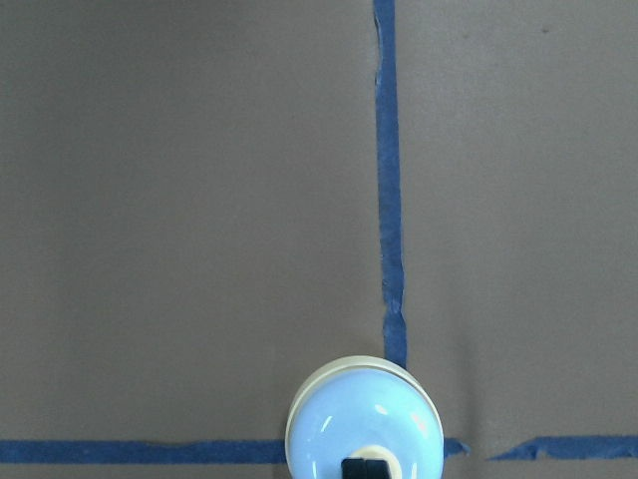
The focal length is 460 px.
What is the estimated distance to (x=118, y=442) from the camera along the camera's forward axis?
0.658 ft

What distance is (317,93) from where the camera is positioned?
0.211m

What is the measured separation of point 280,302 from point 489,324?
9.3 cm

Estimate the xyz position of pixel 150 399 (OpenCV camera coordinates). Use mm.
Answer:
(-75, 71, 202)

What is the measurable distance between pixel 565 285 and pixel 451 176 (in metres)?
0.070

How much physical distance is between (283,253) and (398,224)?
0.053 metres

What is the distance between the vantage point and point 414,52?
0.212 meters

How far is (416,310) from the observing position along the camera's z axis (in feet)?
0.669

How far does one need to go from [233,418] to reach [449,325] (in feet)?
0.337

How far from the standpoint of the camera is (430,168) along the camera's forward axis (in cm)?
20.8

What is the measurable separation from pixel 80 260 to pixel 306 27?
0.148 meters

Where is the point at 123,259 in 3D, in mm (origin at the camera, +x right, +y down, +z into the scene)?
(-88, 10, 206)

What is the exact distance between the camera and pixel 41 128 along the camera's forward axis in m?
0.210

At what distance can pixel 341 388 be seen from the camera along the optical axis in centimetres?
17.2

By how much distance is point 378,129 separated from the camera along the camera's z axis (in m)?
0.210

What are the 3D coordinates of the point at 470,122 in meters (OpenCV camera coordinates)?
(0.068, -0.053, 0.210)

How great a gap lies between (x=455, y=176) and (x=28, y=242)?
7.65 inches

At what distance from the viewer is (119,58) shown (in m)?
0.212
